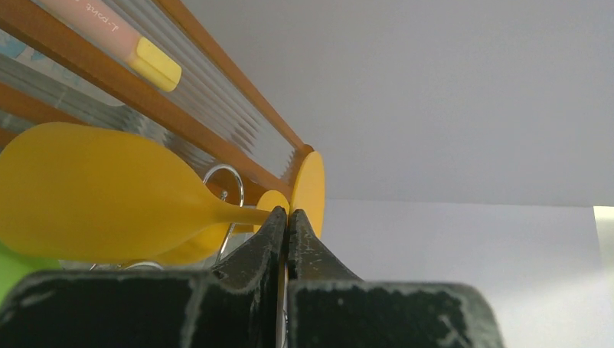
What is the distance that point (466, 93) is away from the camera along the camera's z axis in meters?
0.51

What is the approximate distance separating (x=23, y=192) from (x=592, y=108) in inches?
26.24

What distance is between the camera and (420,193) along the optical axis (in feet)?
2.78

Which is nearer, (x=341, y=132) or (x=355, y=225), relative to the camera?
(x=341, y=132)

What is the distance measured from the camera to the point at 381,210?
92.1 centimetres

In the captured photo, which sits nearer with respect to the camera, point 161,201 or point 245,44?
point 161,201

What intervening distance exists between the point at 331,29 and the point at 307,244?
408mm

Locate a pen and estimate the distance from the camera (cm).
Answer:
(96,18), 18.9 cm

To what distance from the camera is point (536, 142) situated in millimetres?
586

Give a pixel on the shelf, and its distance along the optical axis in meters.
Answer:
(73,64), 0.185 meters

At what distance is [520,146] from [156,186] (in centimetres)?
64.7

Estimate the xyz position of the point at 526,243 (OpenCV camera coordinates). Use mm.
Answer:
(518, 164, 778)

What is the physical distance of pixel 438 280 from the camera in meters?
0.80

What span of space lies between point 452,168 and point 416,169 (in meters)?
0.07

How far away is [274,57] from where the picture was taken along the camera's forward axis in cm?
50.7

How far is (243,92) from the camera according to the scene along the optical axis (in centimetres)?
36.9

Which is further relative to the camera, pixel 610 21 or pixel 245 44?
pixel 245 44

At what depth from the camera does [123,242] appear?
6.22 inches

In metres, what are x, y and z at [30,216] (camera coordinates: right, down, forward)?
(-0.135, 0.021, 0.158)
